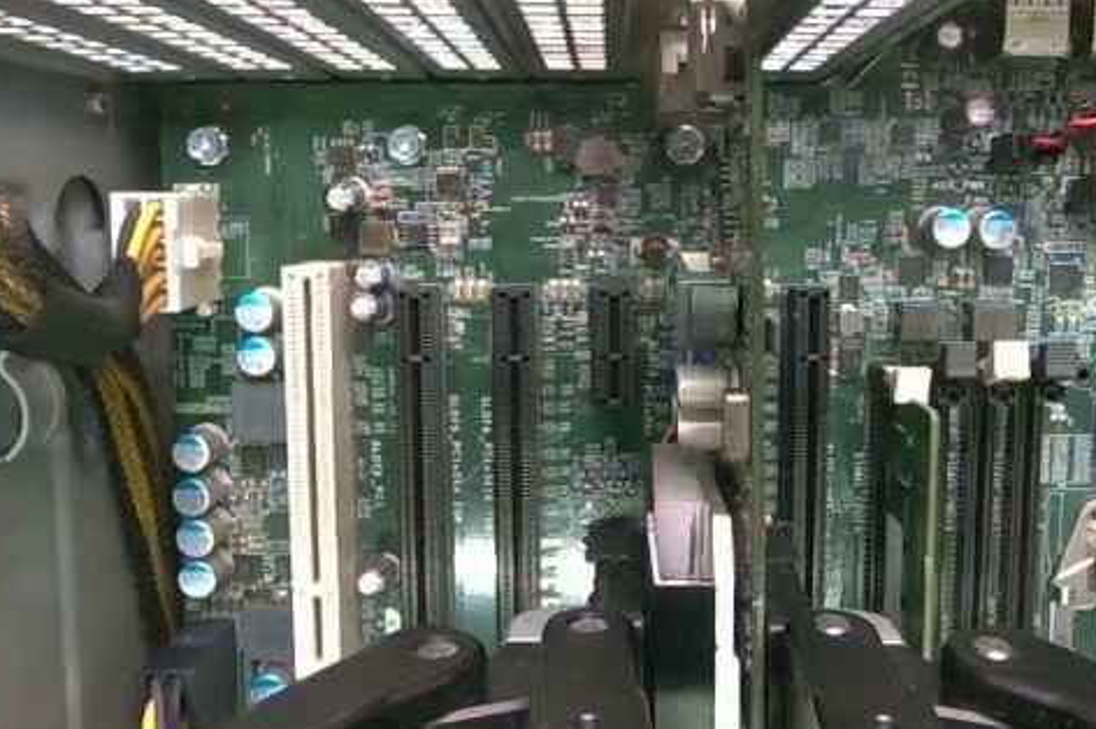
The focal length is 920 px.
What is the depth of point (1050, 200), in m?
0.196
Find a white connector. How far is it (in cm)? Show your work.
Location: (189, 212)
Opposite edges: (166, 193), (166, 312)
Span in the image = 312 - 193 = 119 px
Physical span ≈ 2.2 cm
Distance = focal length × physical span / span in the image = 920 × 2.2 / 119 = 17.0 cm
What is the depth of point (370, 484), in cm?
19.6
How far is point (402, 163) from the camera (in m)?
0.191
